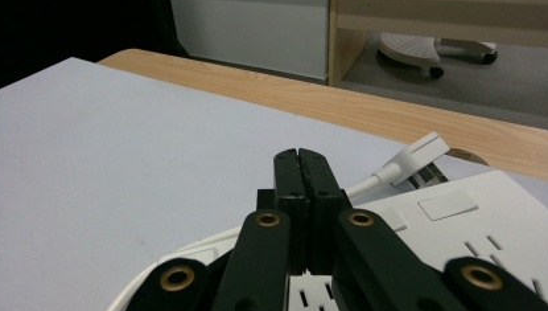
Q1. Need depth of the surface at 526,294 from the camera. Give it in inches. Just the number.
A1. 2.0

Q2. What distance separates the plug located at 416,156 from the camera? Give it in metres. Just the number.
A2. 0.181

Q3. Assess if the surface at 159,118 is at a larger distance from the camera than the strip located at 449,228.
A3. yes

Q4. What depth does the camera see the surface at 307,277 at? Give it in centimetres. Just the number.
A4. 13.9

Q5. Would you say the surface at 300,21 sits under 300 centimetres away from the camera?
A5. yes

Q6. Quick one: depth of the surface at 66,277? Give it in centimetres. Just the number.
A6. 17.7

